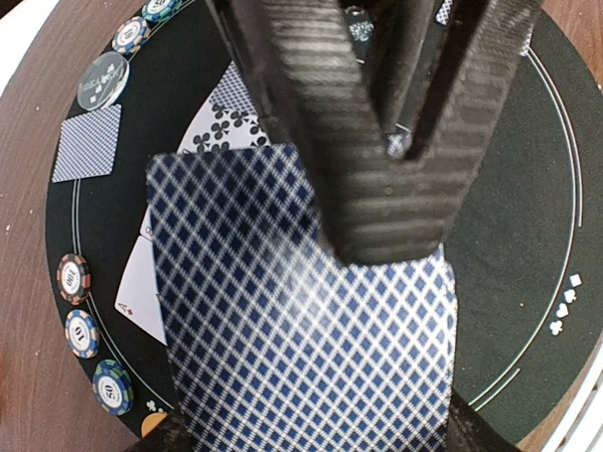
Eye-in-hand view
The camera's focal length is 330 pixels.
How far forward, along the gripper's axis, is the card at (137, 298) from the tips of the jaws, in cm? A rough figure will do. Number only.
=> 11
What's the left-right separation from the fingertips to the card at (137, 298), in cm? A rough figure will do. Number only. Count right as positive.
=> -13
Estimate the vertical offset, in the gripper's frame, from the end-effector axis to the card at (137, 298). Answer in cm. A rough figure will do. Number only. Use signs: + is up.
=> -5
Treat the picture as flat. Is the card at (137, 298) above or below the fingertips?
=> above
